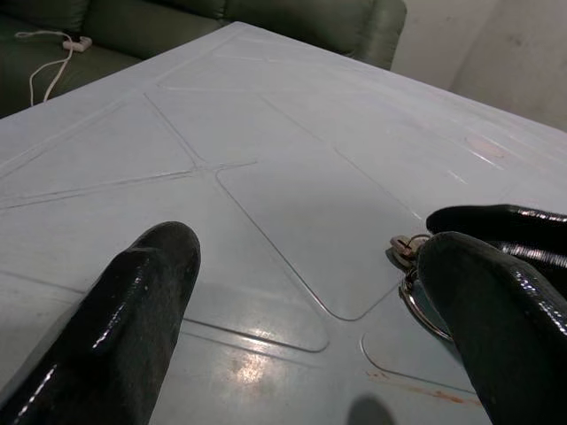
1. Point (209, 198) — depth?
Approximately 175 millimeters.
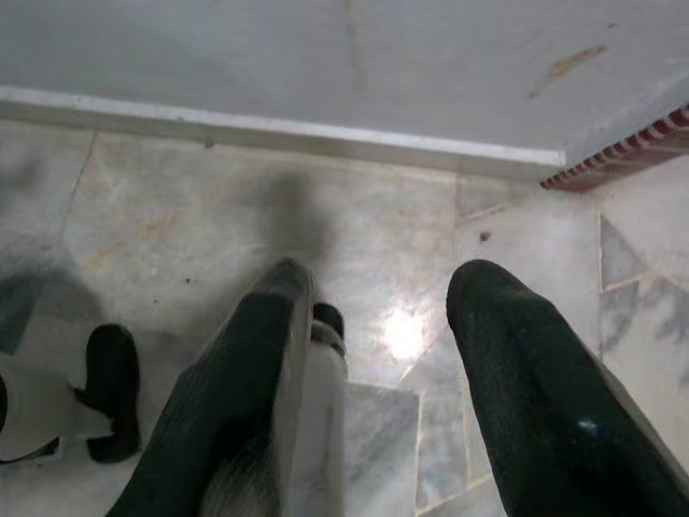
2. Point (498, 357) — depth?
Approximately 72 millimeters.
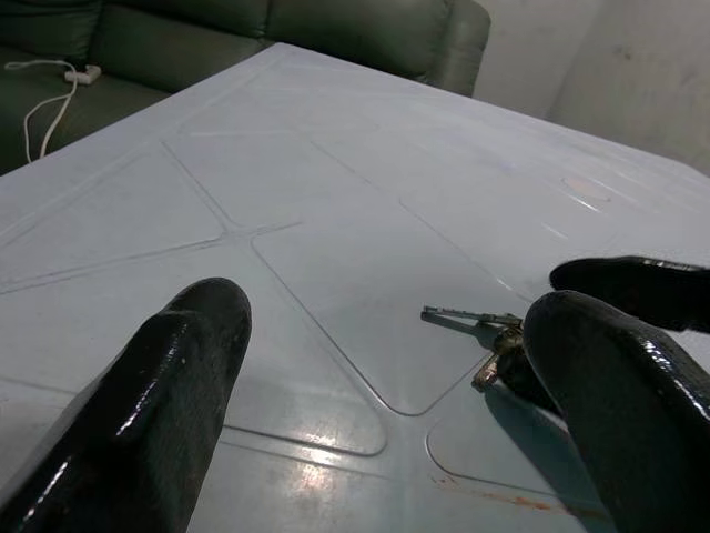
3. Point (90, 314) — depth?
Approximately 140 millimeters.
